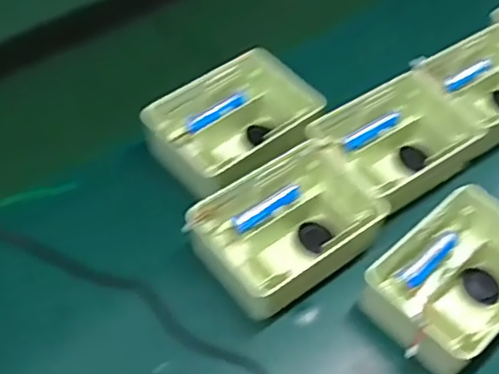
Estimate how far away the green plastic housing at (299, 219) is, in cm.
50.5
